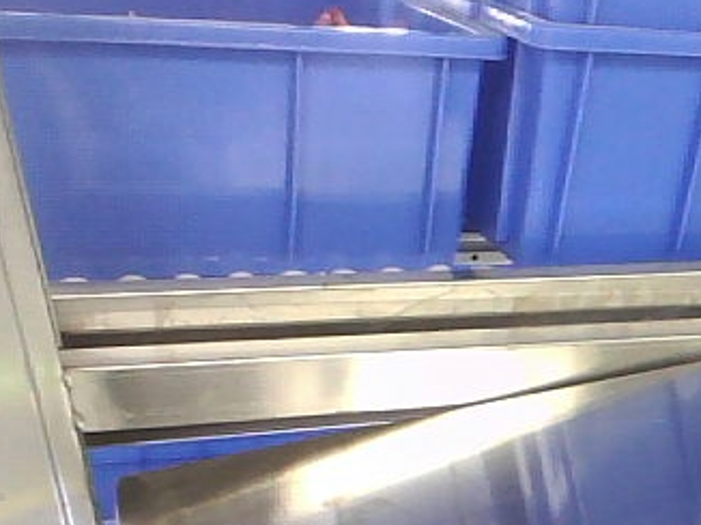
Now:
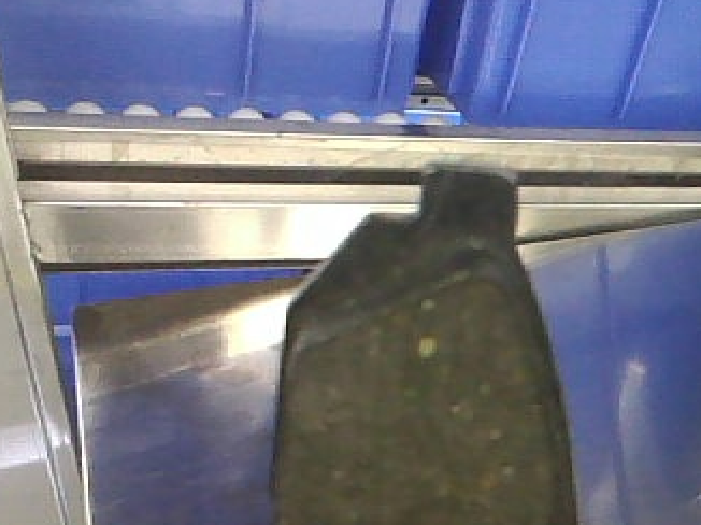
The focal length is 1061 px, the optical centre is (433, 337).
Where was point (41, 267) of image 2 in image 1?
[85, 437]
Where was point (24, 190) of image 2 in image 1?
[66, 358]
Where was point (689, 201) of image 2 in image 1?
out of view
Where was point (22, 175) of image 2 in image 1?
[64, 344]
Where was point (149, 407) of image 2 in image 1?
out of view
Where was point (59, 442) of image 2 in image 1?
out of view
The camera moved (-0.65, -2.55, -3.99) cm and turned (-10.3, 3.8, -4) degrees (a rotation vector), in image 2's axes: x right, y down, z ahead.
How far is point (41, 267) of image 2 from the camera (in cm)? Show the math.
Match in image 1: (85, 437)
Lens distortion: small
Corrected for the turn = (85, 437) rotated by (10.3, -3.8, 4) degrees = (5, 218)
Parallax in y = 218 - 267 = -49 px
Pixels from centre = 218 - 337 = -119 px
Depth = (focal length × move down - pixels from centre × move ahead) / parallax = (1061 × (-2.55) - (-119) × (-3.99)) / (-49) = (-2705.55 - 474.81) / (-49) = -3180.36 / (-49) = 64.9 cm
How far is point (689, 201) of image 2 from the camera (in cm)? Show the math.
Match in image 1: out of view, so can't triangulate
Depth by eye ≈ 79.4 cm
